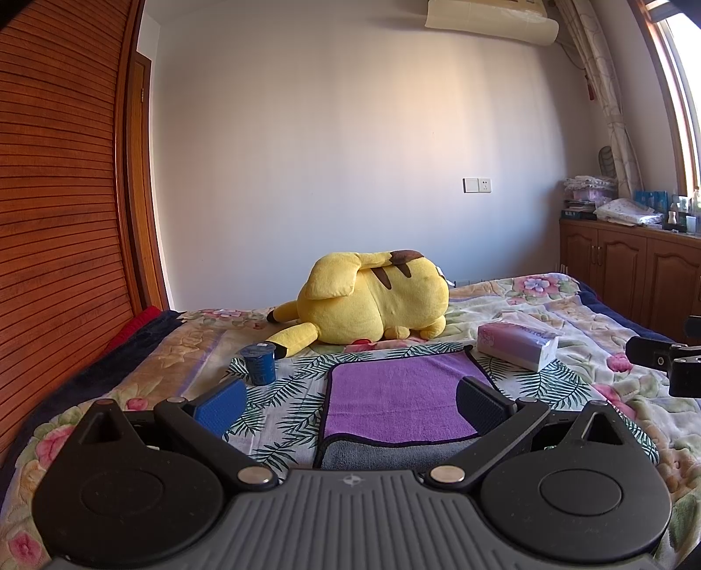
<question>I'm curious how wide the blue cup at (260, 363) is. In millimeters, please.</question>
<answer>57 mm</answer>
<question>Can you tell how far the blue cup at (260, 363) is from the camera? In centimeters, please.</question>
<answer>56.2 cm</answer>
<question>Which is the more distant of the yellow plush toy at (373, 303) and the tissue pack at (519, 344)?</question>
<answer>the yellow plush toy</answer>
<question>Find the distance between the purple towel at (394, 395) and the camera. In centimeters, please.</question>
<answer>51.1 cm</answer>
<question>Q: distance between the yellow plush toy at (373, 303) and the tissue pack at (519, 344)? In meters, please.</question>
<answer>0.356 m</answer>
